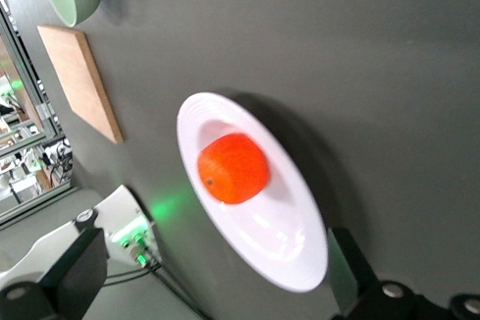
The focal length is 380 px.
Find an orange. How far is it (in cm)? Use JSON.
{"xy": [233, 164], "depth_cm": 34.7}
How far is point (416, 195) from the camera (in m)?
0.251
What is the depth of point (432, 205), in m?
0.245
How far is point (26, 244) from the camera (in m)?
1.195
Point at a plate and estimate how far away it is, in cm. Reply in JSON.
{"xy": [274, 230], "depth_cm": 40.1}
